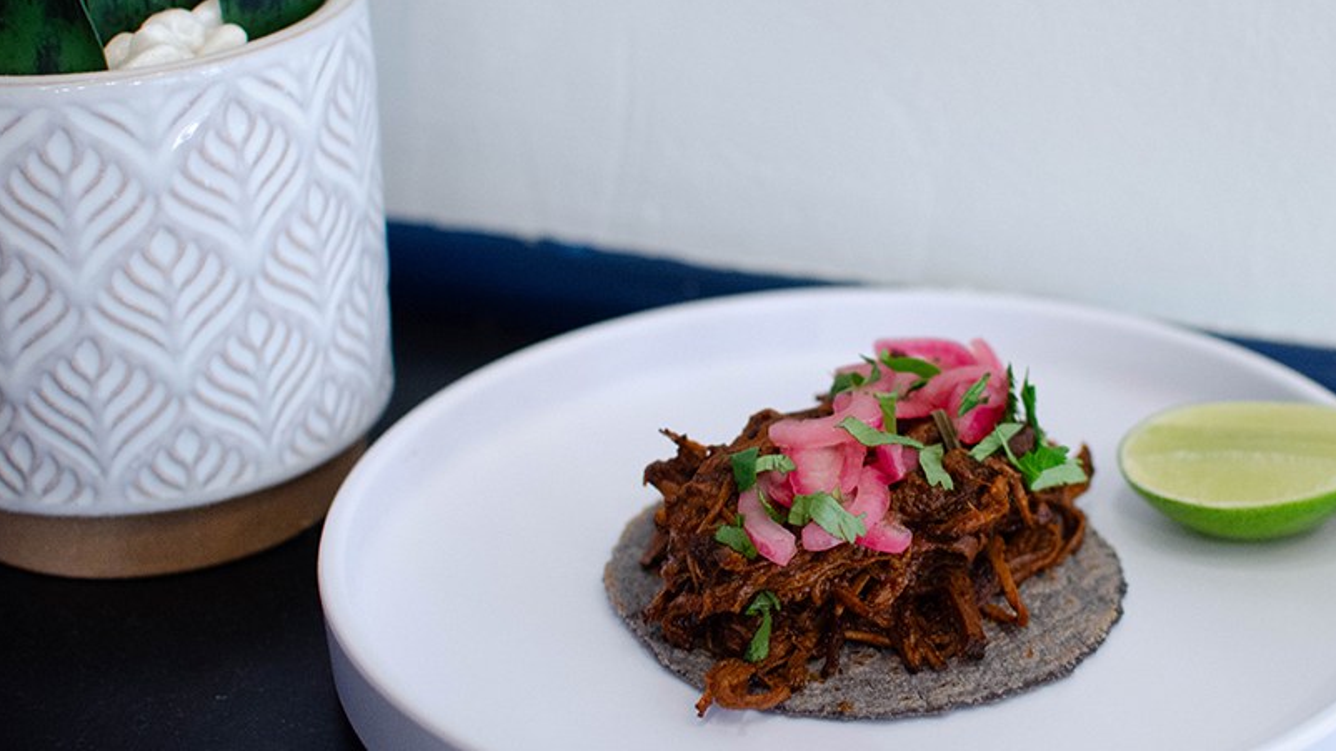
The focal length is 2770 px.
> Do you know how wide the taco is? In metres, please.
0.099m
